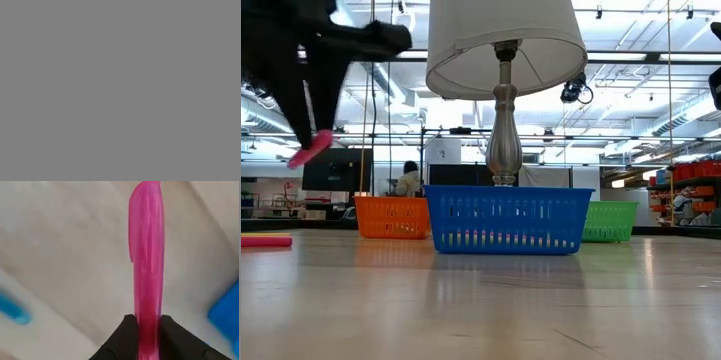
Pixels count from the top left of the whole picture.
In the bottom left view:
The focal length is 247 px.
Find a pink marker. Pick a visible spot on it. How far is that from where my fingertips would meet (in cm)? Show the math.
Where the fingertips would meet: at (149, 329), depth ≈ 11.0 cm
Pink marker: at (145, 261), depth ≈ 9.9 cm
Forward = object depth − fingertip depth = 9.9 − 11.0 = -1.1 cm
Right of the fingertips ≈ -0.2 cm
Down from the fingertips ≈ -2.9 cm
Total distance = √(forward² + right² + down²) = √((-1.1)² + (-0.2)² + (-2.9)²) = 3.1 cm
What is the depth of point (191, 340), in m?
0.080
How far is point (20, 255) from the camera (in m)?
0.162
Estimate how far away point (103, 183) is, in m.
0.164
